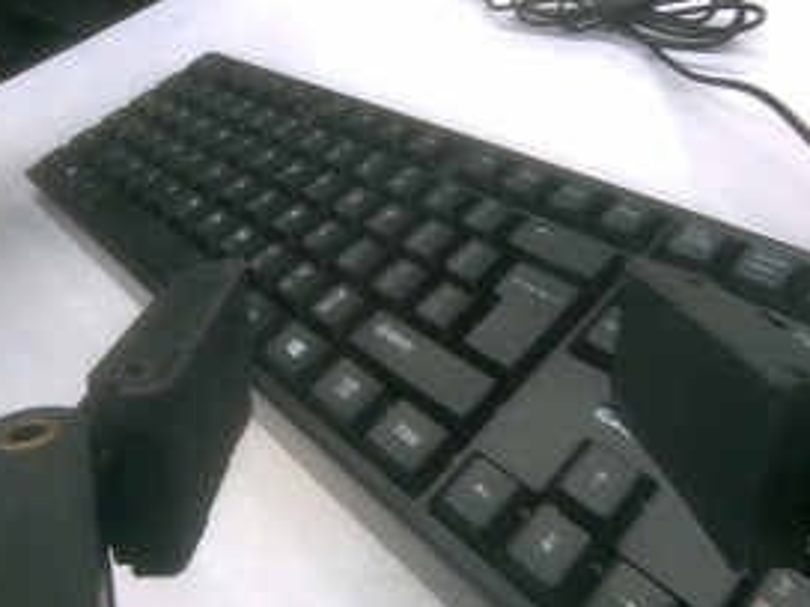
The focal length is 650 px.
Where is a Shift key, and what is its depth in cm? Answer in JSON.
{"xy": [451, 388], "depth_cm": 17.3}
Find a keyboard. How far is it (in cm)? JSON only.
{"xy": [439, 251], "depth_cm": 21.0}
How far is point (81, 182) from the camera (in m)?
0.308
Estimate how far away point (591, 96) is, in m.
0.292
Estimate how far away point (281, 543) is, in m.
0.174
